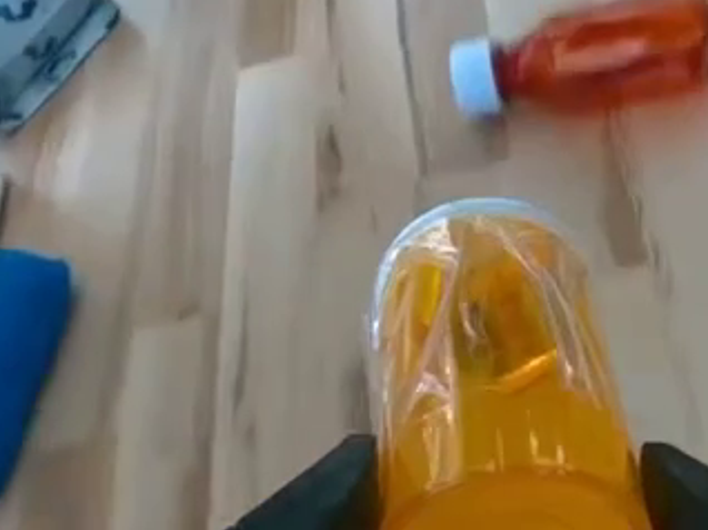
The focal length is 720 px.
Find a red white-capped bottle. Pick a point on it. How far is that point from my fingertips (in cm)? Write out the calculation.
Where the fingertips would meet: at (521, 480), depth: about 11.0 cm
Red white-capped bottle: at (595, 52), depth: about 28.9 cm
Forward = object depth - fingertip depth = 28.9 - 11.0 = 17.9 cm
Right of the fingertips: about 4.7 cm
Down from the fingertips: about -14.0 cm
Total distance = sqrt(forward^2 + right^2 + down^2) = sqrt(17.9^2 + 4.7^2 + (-14.0)^2) = 23.2 cm
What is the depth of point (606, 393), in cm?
10.7
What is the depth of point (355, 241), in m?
0.31
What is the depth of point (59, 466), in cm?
30.3
